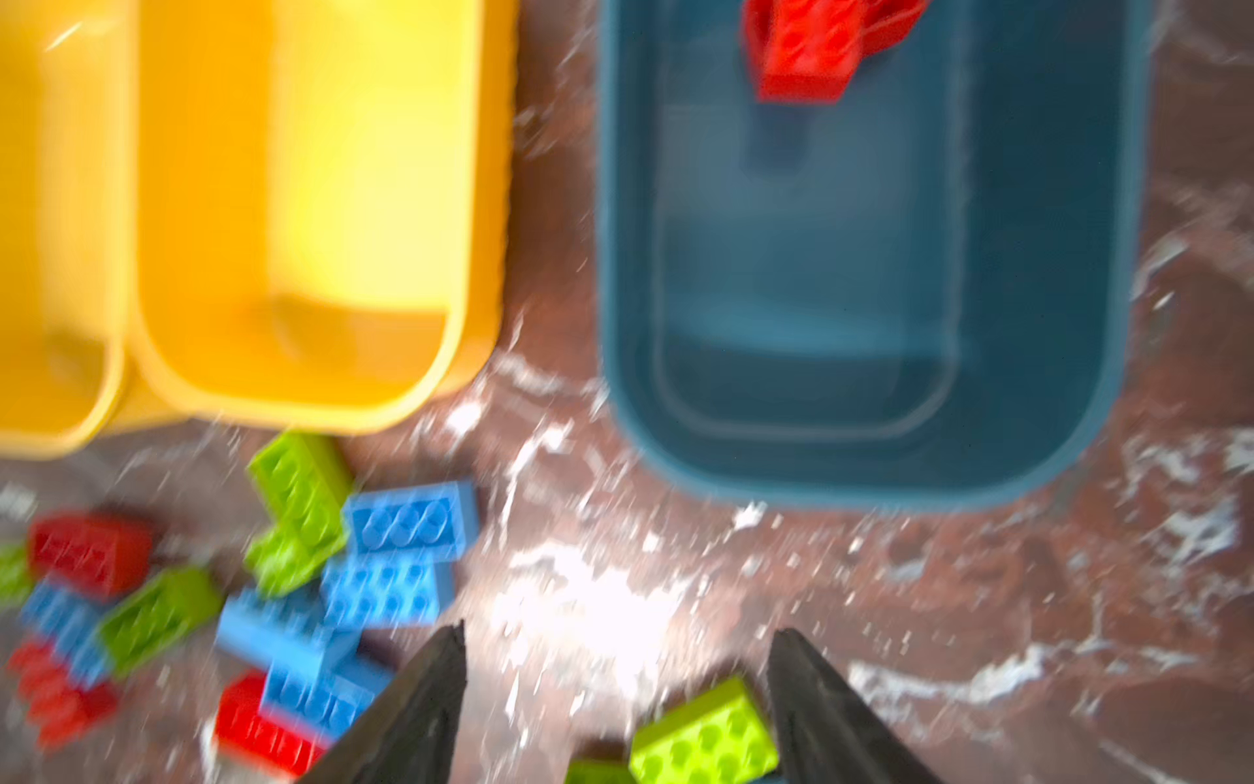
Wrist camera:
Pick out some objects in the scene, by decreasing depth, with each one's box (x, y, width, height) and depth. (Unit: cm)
green toy brick: [99, 568, 124, 108], 25.9 cm
red toy brick: [215, 671, 111, 106], 25.2 cm
yellow plastic bin: [134, 0, 384, 433], 24.8 cm
blue toy brick: [261, 657, 132, 88], 24.4 cm
green toy brick: [245, 517, 102, 81], 24.3 cm
green toy brick: [248, 431, 105, 102], 24.0 cm
blue toy brick: [321, 555, 134, 74], 23.8 cm
blue toy brick: [216, 589, 145, 89], 23.5 cm
blue toy brick: [343, 482, 136, 81], 23.0 cm
green toy brick: [630, 677, 149, 107], 20.7 cm
blue plastic bin: [598, 0, 554, 508], 19.8 cm
red toy brick: [743, 0, 122, 103], 16.3 cm

